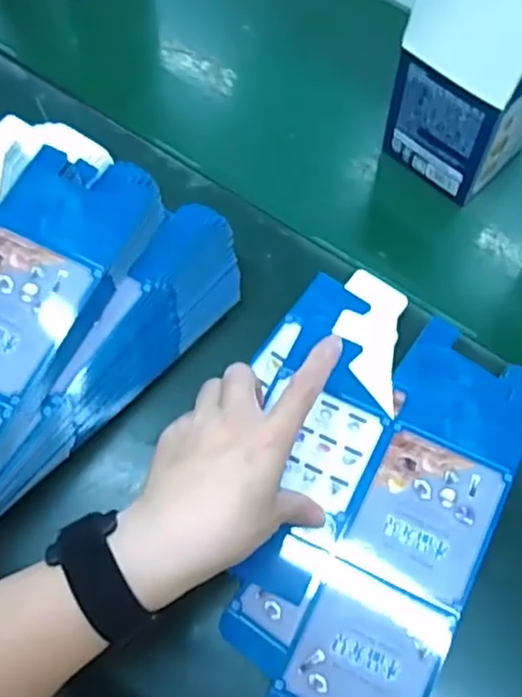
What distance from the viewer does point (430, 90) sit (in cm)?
43.9

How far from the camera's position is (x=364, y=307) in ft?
1.42

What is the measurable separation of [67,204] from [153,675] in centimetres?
27.4

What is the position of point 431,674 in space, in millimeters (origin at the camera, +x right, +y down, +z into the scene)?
(94, 180, 340)

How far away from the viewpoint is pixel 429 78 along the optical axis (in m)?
0.43

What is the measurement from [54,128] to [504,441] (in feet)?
1.16

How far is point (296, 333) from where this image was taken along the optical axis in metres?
0.43

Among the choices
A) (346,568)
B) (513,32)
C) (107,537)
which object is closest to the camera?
(107,537)

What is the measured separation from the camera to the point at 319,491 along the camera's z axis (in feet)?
1.26

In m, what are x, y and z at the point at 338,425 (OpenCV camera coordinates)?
(0.049, 0.049, 0.401)

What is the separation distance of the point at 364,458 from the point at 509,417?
3.71 inches

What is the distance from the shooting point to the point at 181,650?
0.36 m

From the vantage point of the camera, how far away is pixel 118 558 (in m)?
0.29

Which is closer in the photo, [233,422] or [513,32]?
[233,422]

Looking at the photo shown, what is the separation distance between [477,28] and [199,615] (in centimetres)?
39.6

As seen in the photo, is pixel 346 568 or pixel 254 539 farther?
pixel 346 568

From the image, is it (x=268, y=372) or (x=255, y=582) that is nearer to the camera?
(x=255, y=582)

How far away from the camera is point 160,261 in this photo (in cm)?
40.3

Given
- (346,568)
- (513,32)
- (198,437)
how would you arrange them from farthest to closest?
(513,32), (346,568), (198,437)

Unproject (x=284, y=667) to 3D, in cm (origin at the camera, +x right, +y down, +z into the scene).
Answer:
(1.3, 17.9, 35.1)

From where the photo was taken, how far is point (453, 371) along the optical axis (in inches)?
16.17

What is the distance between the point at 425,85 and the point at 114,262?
0.774ft

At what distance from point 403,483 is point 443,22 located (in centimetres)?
29.1
